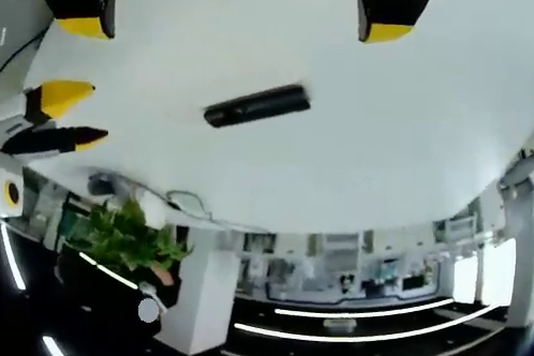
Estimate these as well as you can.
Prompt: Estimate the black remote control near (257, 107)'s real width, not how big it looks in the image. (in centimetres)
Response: approx. 3.5 centimeters

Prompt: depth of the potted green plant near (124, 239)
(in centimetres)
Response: approx. 62.1 centimeters

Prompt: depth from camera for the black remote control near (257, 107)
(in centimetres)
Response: approx. 29.2 centimeters

